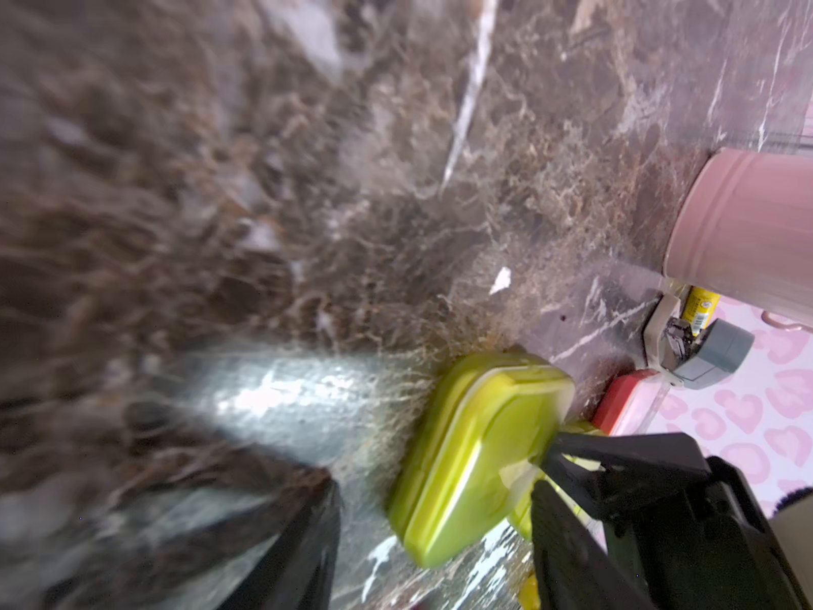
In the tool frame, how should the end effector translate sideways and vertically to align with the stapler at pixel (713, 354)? 21.6 centimeters right / 6.3 centimeters down
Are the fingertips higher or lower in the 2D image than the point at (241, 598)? higher
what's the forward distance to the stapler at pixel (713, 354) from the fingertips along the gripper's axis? 15.5 centimeters
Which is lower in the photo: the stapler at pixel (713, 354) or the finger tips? the finger tips
